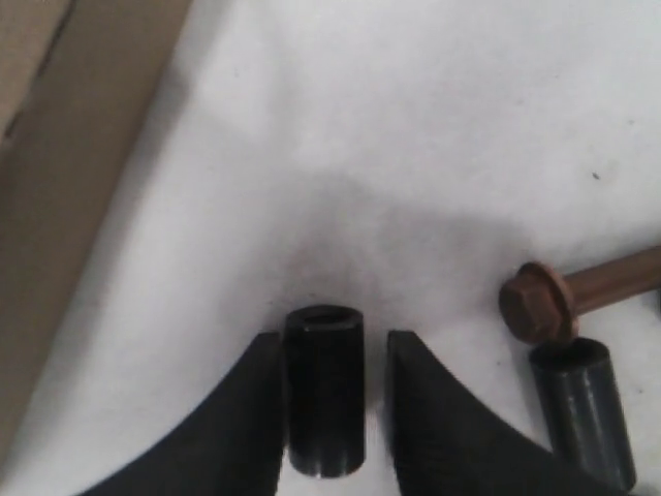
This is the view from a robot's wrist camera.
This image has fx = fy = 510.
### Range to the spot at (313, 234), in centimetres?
12.6 centimetres

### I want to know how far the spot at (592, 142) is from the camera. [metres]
0.131 metres

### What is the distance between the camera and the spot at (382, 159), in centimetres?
12.5 centimetres

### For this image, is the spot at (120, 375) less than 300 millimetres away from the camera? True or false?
true

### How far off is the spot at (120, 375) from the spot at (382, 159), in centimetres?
8.3 centimetres

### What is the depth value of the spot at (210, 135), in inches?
4.6 inches

